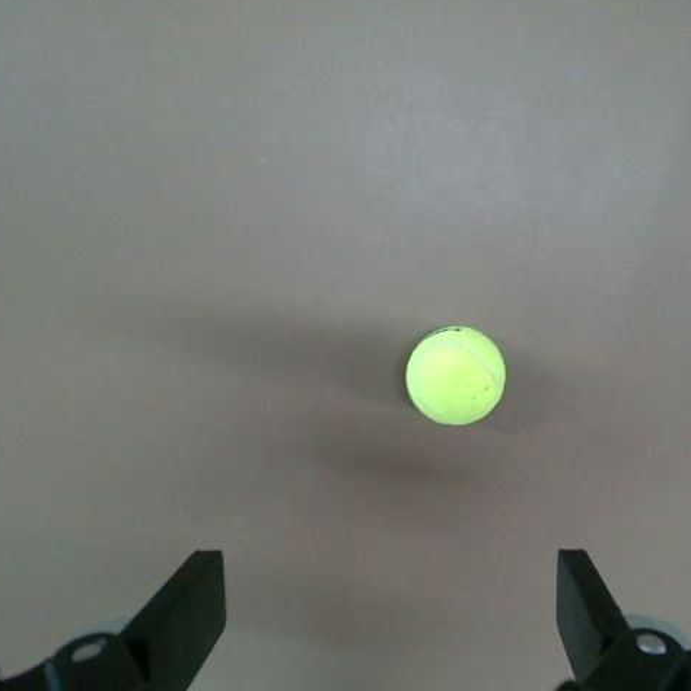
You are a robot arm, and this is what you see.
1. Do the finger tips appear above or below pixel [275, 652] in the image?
above
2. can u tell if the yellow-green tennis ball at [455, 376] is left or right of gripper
right
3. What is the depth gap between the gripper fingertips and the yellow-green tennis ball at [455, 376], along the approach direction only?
~20.0 centimetres
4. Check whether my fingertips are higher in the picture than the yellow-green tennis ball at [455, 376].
no
